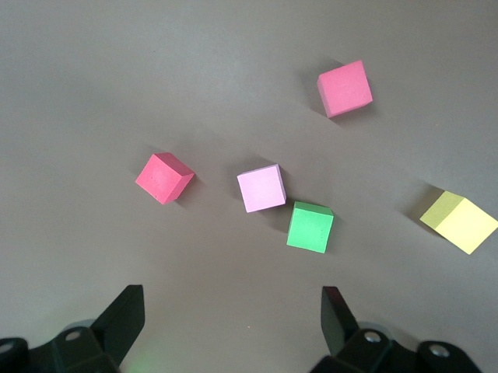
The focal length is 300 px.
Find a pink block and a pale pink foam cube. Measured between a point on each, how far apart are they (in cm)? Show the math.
Pink block: pixel (343, 87), depth ≈ 42.5 cm
Pale pink foam cube: pixel (261, 186), depth ≈ 46.6 cm
Gap in the image plane ≈ 18.0 cm
Depth gap = 46.6 − 42.5 = 4.1 cm
Total distance = √(gap in the image plane² + depth gap²) = √(18.0² + 4.1²) = 18.5 cm
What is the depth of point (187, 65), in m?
0.515
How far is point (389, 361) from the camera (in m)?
0.097
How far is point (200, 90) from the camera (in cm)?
51.8
